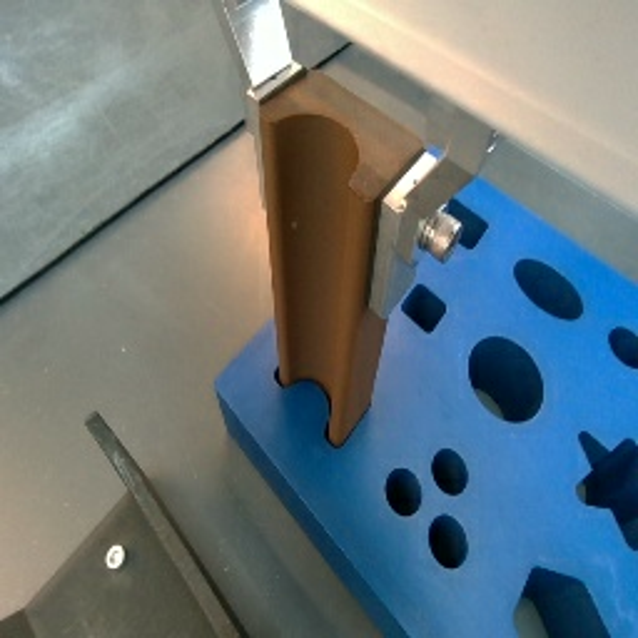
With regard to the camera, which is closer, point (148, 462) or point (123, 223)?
point (148, 462)

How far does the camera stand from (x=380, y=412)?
0.680 ft

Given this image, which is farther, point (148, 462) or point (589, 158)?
point (148, 462)

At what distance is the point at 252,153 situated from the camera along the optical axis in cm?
37.6

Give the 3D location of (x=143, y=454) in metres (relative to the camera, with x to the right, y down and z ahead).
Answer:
(-0.106, 0.064, 0.244)

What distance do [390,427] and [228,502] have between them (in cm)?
10.4

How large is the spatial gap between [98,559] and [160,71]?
30.3 cm

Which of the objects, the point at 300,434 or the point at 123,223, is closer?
the point at 300,434

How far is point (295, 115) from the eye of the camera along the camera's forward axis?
11.6cm

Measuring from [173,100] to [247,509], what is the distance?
0.281 m

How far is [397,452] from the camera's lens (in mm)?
197

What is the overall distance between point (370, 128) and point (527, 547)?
0.527 feet

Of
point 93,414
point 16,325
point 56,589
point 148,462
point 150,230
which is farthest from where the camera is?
point 150,230

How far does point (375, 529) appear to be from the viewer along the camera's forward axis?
7.11 inches

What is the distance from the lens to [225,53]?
383mm

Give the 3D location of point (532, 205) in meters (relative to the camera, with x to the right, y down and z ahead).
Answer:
(0.204, -0.079, 0.358)

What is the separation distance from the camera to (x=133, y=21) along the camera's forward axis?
1.114 ft

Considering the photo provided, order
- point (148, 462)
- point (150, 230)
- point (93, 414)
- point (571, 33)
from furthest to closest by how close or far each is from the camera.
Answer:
point (150, 230)
point (148, 462)
point (93, 414)
point (571, 33)

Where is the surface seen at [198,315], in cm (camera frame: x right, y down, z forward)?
(-8.5, -0.2, 29.1)

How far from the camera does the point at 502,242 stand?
265 millimetres

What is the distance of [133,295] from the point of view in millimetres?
298

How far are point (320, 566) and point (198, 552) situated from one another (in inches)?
2.74

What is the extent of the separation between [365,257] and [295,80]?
49 millimetres
